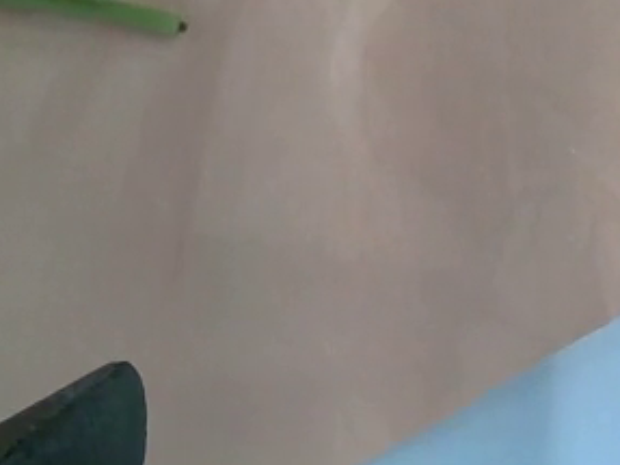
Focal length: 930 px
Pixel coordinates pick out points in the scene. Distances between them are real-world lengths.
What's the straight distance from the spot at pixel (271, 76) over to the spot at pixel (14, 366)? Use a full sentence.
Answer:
The spot at pixel (271, 76) and the spot at pixel (14, 366) sit about 0.098 m from each other.
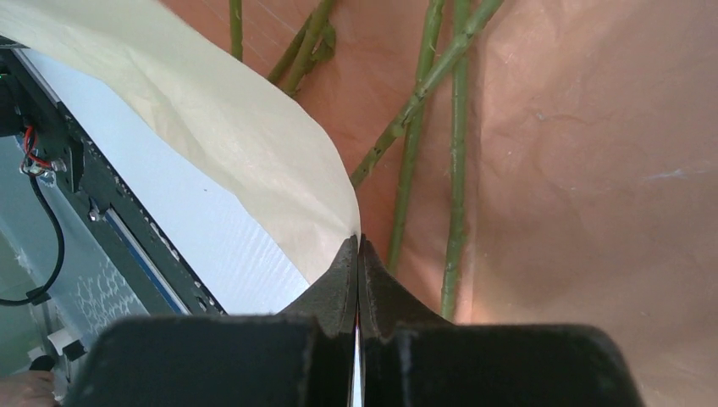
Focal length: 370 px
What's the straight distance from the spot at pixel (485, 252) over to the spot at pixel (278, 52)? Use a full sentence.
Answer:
The spot at pixel (485, 252) and the spot at pixel (278, 52) sit about 0.120 m from each other.
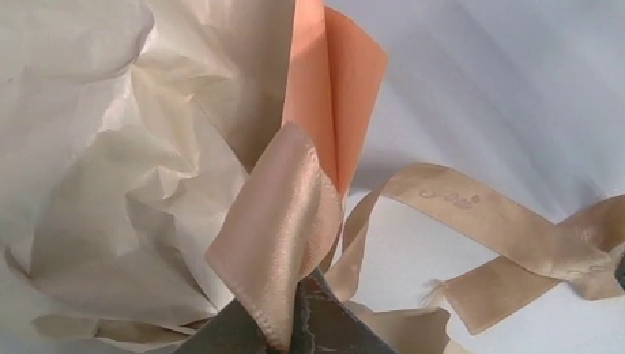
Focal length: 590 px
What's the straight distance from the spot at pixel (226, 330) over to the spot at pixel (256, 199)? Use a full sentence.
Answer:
The spot at pixel (226, 330) and the spot at pixel (256, 199) sit about 0.021 m from each other.
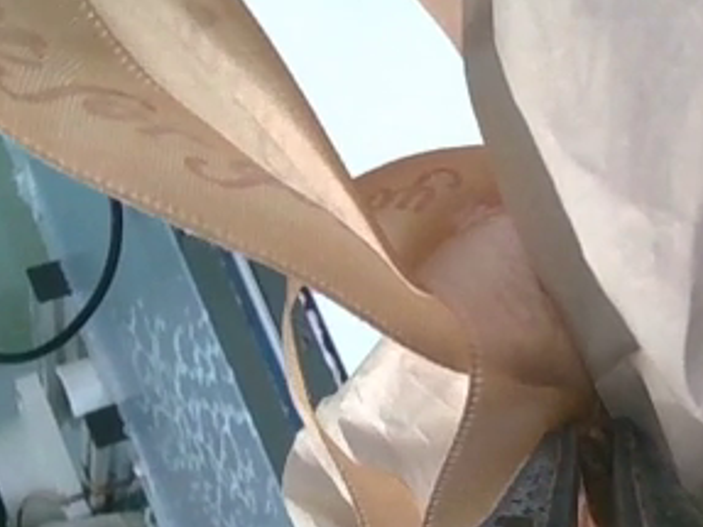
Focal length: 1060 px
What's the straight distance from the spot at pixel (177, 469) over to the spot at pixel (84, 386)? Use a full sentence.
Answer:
The spot at pixel (177, 469) and the spot at pixel (84, 386) sit about 0.261 m from each other.
